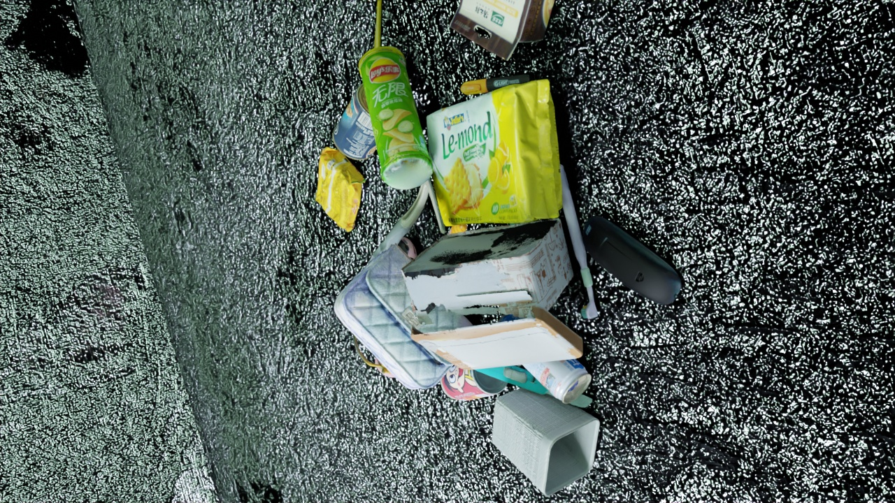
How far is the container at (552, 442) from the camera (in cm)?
84.6
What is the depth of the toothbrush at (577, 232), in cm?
77.2
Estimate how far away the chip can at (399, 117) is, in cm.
90.6
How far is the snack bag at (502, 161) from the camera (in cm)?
81.0
